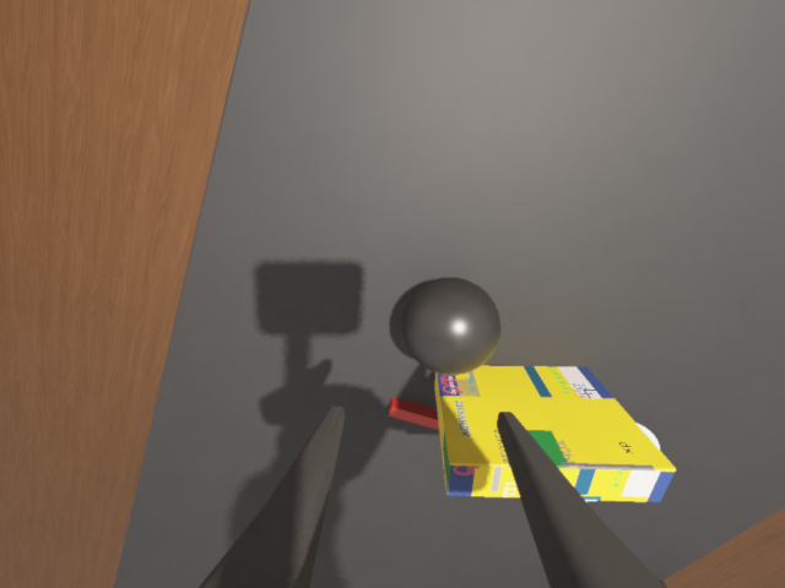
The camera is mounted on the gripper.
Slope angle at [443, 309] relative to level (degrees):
48 degrees
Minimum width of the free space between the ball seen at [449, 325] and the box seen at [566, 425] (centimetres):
2.0 cm
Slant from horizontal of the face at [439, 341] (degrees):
21 degrees
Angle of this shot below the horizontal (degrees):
67 degrees
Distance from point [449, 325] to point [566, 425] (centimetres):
9.2 cm
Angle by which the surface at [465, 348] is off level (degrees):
10 degrees
